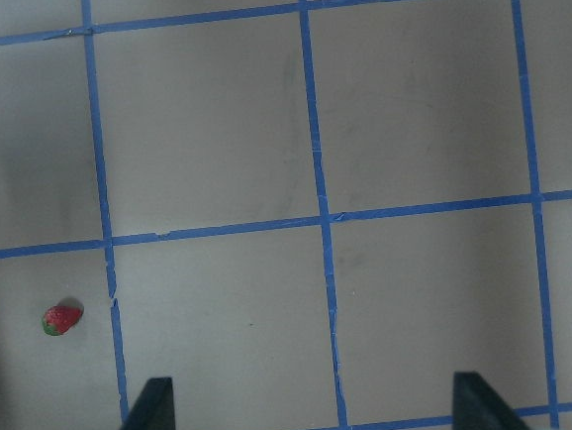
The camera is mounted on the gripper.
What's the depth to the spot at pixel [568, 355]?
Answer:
51.1 cm.
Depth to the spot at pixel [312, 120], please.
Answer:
50.8 cm.
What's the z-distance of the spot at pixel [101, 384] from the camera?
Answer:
50.3 cm.
